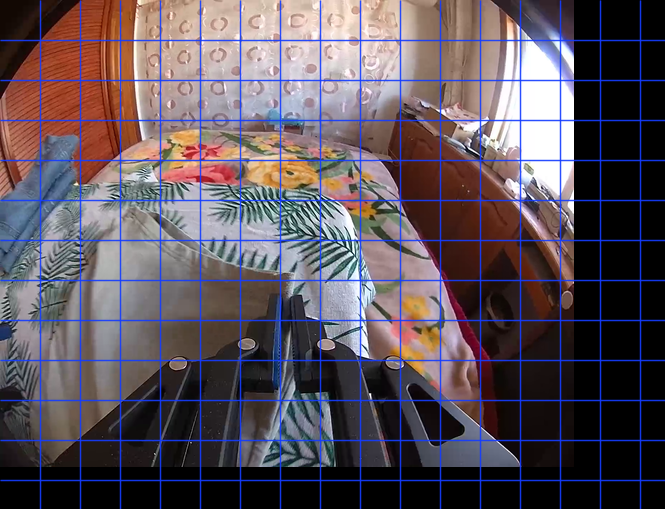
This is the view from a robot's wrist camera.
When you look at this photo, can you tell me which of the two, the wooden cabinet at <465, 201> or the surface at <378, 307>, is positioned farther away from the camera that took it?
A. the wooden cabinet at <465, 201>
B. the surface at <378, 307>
A.
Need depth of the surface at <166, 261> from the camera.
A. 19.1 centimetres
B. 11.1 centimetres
A.
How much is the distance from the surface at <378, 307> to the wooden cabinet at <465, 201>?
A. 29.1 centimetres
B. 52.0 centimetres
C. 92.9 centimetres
C.
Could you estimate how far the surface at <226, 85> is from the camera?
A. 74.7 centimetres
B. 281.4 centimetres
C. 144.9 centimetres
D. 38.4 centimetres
C.
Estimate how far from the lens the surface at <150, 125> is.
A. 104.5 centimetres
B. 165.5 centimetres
B.
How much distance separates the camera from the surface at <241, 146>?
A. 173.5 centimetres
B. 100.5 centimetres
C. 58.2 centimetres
B.
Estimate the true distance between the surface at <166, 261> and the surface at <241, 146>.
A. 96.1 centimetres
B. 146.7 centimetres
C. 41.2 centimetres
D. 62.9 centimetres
A.
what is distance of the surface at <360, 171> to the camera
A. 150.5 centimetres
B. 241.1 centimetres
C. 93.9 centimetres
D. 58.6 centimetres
C.
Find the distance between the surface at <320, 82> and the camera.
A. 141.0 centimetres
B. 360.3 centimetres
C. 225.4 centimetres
A.
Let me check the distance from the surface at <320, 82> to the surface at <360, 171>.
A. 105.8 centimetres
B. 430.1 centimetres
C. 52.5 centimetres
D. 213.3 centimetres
A.
